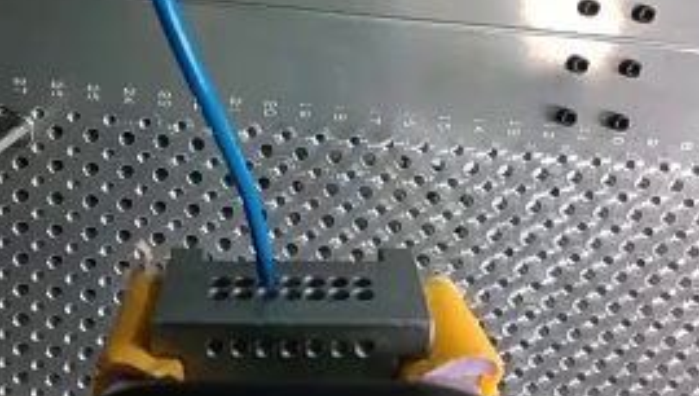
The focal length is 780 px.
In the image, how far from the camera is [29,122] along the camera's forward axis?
42.5 cm

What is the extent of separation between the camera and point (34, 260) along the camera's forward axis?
0.453 meters

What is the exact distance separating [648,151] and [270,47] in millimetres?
225

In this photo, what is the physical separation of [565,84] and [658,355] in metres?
0.189

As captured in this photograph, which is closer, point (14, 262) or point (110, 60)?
point (110, 60)

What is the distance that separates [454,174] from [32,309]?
0.876 ft

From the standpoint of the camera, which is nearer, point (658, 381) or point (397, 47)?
point (397, 47)

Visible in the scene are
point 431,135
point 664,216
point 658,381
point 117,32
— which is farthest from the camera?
point 658,381

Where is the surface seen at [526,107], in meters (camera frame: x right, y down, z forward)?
(0.100, -0.051, 0.452)

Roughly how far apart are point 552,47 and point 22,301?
0.344 meters

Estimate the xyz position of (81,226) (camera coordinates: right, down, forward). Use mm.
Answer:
(-158, 17, 449)

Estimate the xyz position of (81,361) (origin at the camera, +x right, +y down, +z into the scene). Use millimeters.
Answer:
(-167, 102, 477)

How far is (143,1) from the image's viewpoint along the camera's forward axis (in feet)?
1.356

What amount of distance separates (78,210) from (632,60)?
0.325 metres

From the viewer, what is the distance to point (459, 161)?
1.505 feet

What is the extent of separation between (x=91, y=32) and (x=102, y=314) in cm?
17.2

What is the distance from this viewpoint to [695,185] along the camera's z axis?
1.564 feet

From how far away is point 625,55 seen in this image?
0.448m

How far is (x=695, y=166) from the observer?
1.552 ft

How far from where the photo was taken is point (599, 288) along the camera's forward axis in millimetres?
494

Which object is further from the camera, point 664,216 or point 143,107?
point 664,216

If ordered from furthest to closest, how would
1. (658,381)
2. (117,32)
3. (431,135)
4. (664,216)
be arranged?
(658,381) → (664,216) → (431,135) → (117,32)

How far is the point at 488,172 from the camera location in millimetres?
463
